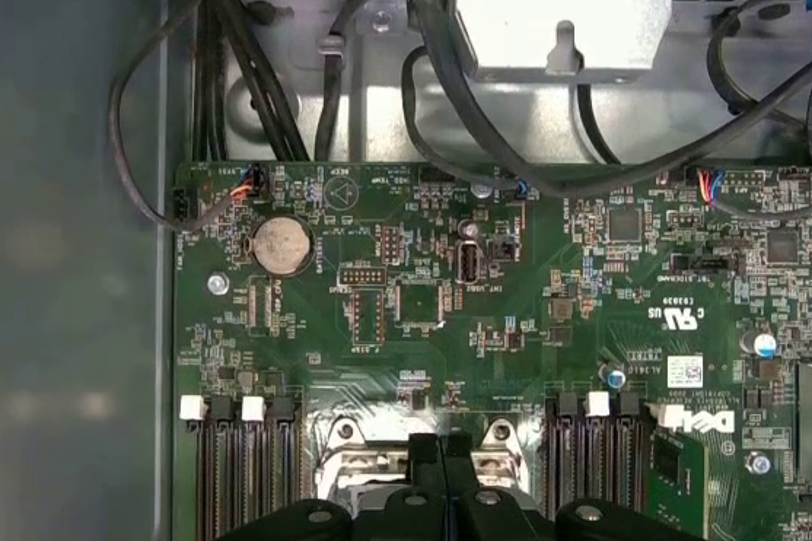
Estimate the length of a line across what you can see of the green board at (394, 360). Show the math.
Actual span ~ 22.4 cm
Edge pixels: (175, 354), (795, 373)
Apparent span = sqrt((795 - 175)**2 + (373 - 354)**2) = 620 px
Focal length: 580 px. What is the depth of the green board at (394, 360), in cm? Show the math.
Distance = focal length * actual span / apparent span = 580 * 22.4 / 620 = 21.0 cm
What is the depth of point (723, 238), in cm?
20.8
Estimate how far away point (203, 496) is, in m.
0.203
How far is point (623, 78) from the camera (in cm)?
13.4
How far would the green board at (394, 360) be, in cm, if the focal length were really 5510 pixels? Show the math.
Distance = focal length * actual span / apparent span = 5510 * 22.4 / 620 = 199.1 cm
